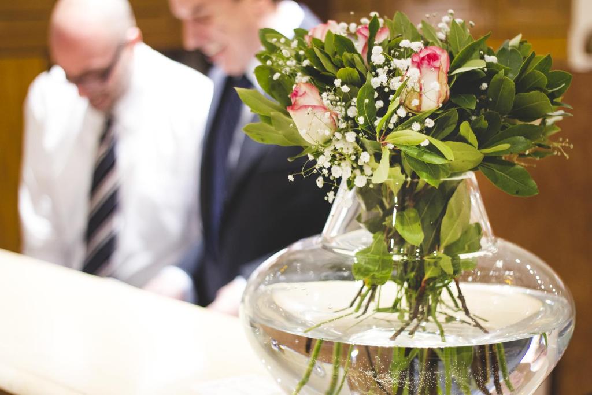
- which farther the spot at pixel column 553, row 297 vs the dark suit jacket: The dark suit jacket.
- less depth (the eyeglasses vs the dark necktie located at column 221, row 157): The dark necktie.
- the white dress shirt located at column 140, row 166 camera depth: 2.29 meters.
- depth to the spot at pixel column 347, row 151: 1.07 meters.
